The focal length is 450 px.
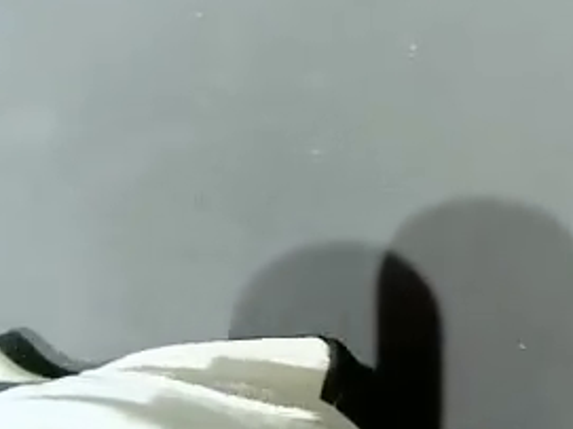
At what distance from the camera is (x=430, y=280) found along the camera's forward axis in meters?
0.140

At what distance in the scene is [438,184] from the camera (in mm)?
146

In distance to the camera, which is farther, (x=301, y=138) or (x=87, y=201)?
(x=87, y=201)

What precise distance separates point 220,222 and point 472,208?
90 mm

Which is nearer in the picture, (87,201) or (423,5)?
(423,5)

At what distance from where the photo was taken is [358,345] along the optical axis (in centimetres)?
14.2

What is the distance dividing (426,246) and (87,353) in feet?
0.474

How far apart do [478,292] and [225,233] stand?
0.301ft

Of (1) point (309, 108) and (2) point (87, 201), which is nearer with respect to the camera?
(1) point (309, 108)

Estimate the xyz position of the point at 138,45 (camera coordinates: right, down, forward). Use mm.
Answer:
(-76, -84, 201)

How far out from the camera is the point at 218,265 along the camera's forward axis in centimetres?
16.3

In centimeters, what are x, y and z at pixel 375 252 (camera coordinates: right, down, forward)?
(3.0, 1.3, 14.7)

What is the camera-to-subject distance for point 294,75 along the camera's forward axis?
17.1cm

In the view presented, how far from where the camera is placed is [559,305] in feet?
0.411

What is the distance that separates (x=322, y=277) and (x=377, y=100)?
0.221 ft

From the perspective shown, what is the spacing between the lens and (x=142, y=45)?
20.0 cm

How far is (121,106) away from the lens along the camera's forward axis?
0.194 m

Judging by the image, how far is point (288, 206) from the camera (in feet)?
0.523

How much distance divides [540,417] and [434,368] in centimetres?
4.1

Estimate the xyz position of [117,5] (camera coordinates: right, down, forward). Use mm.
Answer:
(-99, -117, 216)

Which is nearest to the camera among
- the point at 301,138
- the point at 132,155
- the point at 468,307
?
the point at 468,307

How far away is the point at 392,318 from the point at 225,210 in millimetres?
72

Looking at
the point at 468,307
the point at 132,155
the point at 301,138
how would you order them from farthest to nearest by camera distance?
the point at 132,155, the point at 301,138, the point at 468,307
